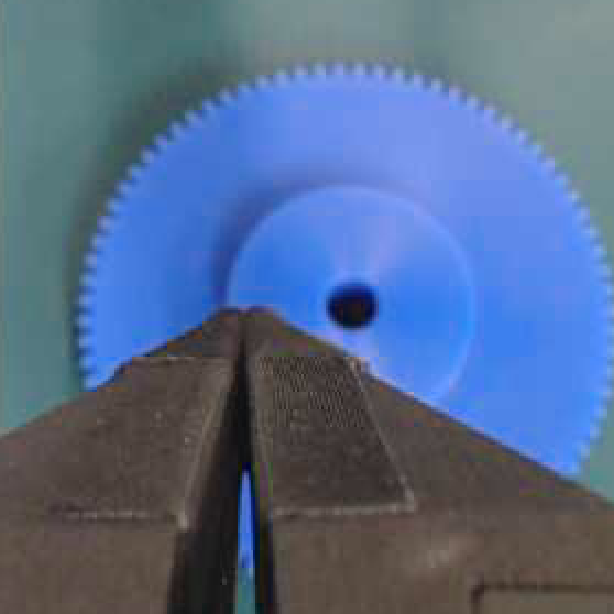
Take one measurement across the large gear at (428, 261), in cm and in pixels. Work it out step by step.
Physical span ~ 12.2 cm
Opposite edges: (108, 202), (612, 296)
Span in the image = sqrt((612 - 108)**2 + (296 - 202)**2) = 513 px
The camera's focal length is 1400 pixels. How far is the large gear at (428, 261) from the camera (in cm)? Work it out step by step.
Distance from the camera = focal length * physical span / span in the image = 1400 * 12.2 / 513 = 33.3 cm
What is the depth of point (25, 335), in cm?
33.9
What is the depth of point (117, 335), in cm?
32.6
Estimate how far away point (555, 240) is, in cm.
33.5
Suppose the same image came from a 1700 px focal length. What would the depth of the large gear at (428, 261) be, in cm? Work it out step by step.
Distance from the camera = focal length * physical span / span in the image = 1700 * 12.2 / 513 = 40.4 cm
